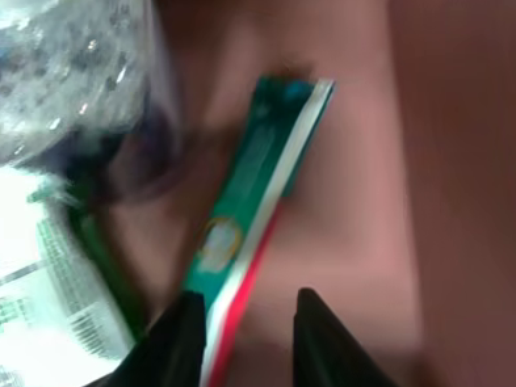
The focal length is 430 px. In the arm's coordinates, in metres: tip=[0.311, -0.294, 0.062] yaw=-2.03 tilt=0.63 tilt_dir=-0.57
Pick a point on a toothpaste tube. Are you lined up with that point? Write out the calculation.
Toothpaste tube: at (289, 100)
Spot straight below the gripper: (224, 288)
Error right in the image ≈ 0.022 m
Error up in the image ≈ 0.064 m
Image right, in the arm's axes = (cos(yaw), sin(yaw)) = (cos(-2.03), sin(-2.03)) = (-0.443, -0.896)
Image up, in the arm's axes = (-sin(yaw), cos(yaw)) = (0.896, -0.443)
Move = error right · image right + error up · image up = 0.022 · (-0.443, -0.896) + 0.064 · (0.896, -0.443) = (0.048, -0.048) m
Target = tip + move = (0.311, -0.294) + (0.048, -0.048) = (0.359, -0.342) m
Distance to move = √(0.048² + (-0.048)²) = 0.068 m
Lined up (within 0.02 m)? 0.068 ≥ 0.02, so no
